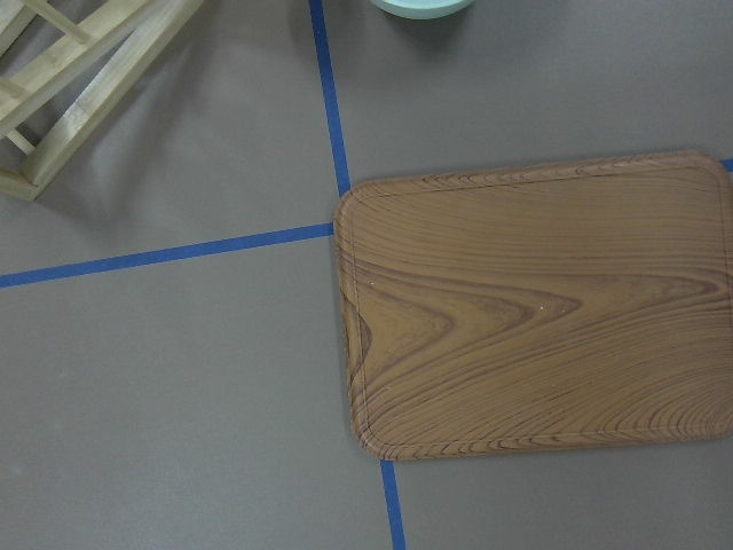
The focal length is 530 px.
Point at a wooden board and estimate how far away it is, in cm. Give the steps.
Position in the image: (541, 308)
Edges: (530, 167), (550, 448)
Size in the image = √((550 − 530)² + (448 − 167)²) = 282 px
Actual size ≈ 21.2 cm
Distance = focal length × actual size / size in the image = 530 × 21.2 / 282 = 39.8 cm
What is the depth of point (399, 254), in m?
0.406
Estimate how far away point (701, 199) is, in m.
0.394
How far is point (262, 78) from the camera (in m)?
0.427
